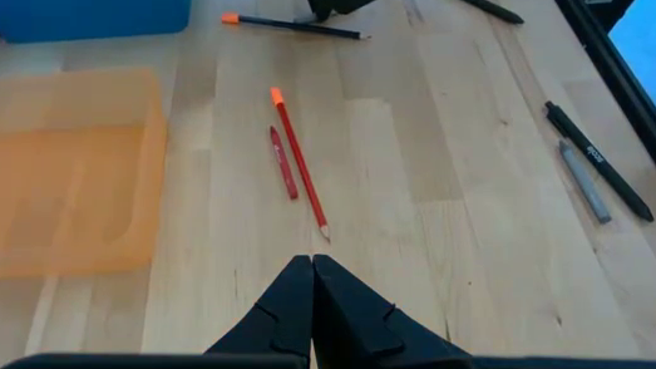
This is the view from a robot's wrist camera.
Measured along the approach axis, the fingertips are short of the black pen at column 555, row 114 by 32 centimetres.
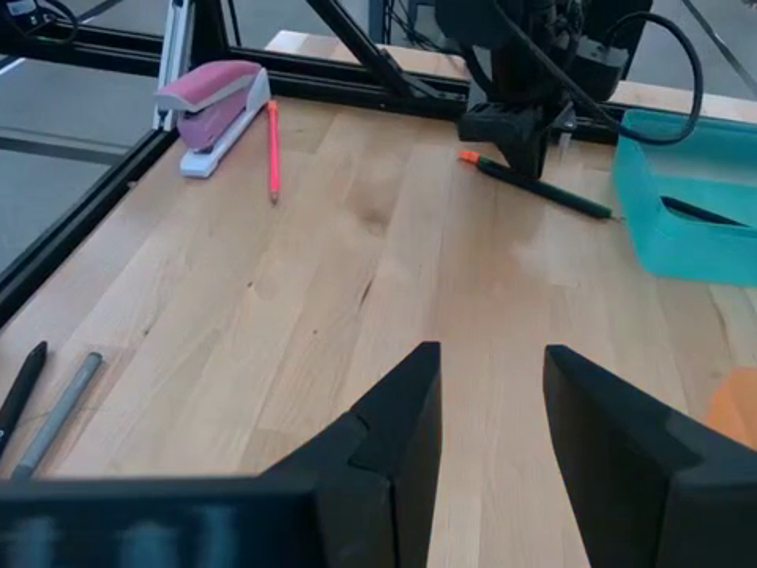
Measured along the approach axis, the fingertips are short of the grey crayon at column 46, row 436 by 14 centimetres.
